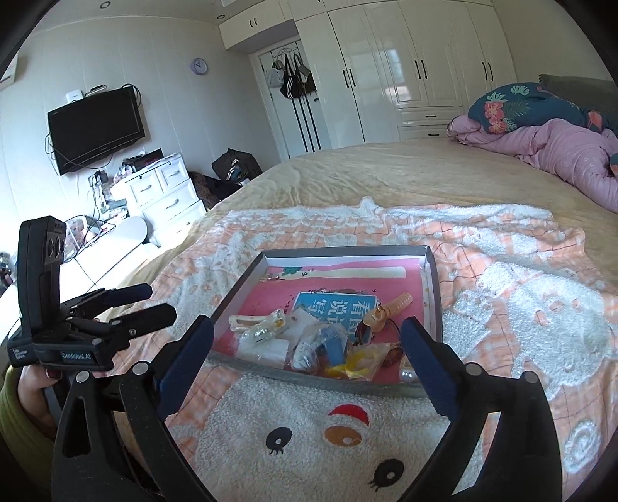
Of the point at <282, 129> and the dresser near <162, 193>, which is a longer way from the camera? Depth comparison of the point at <282, 129> and the dresser near <162, 193>: the farther is the point at <282, 129>.
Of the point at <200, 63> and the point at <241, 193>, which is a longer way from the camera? Depth comparison of the point at <200, 63> and the point at <241, 193>: the farther is the point at <200, 63>.
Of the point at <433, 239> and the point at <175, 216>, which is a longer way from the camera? Depth comparison of the point at <433, 239> and the point at <175, 216>: the farther is the point at <175, 216>.
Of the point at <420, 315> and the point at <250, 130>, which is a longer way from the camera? Depth comparison of the point at <420, 315> and the point at <250, 130>: the farther is the point at <250, 130>.
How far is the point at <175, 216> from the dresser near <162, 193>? Between the point at <175, 216> and the dresser near <162, 193>, the distance is 0.6 ft.
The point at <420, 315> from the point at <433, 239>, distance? The straight-line distance between the point at <420, 315> and the point at <433, 239> is 0.5 ft.
